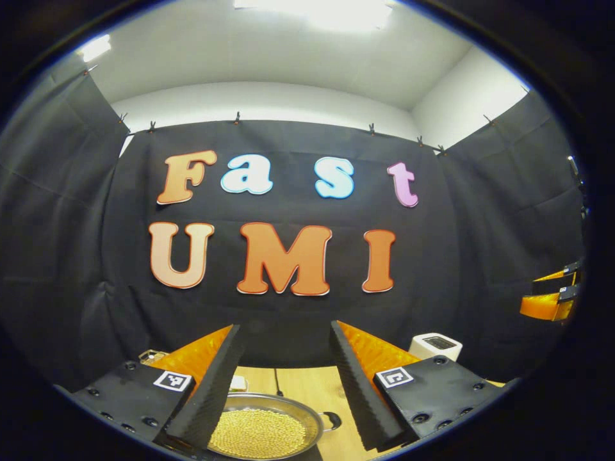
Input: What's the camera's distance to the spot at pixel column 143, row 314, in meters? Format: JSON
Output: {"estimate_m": 0.567}
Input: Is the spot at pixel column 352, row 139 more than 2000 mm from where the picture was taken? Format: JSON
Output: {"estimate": false}
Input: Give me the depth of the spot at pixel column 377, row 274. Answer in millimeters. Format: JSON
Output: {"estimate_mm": 732}
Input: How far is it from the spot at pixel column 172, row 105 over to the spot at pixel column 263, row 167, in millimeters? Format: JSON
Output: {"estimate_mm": 1452}
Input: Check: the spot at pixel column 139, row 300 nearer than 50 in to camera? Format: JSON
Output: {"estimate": true}
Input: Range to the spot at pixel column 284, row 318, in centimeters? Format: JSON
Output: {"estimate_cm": 65.4}
